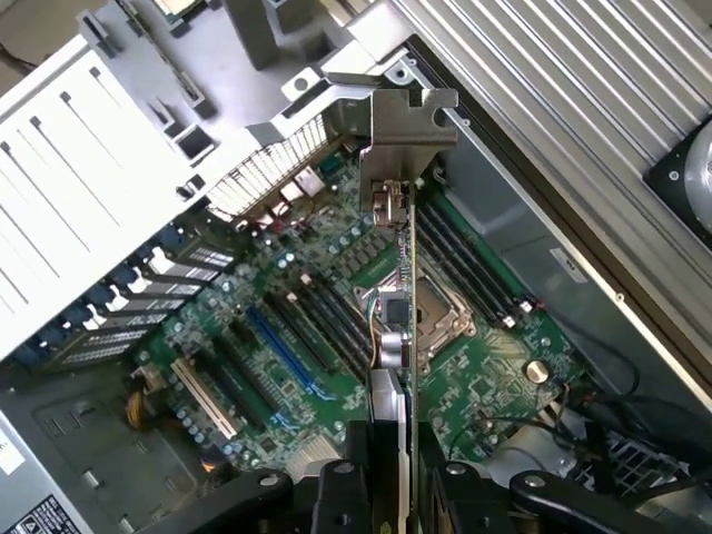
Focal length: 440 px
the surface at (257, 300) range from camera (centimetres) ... 41.1
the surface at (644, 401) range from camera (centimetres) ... 31.8
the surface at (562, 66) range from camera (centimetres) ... 44.4
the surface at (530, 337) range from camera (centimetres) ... 40.2
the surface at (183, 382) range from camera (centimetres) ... 40.2
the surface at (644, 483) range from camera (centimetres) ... 32.7
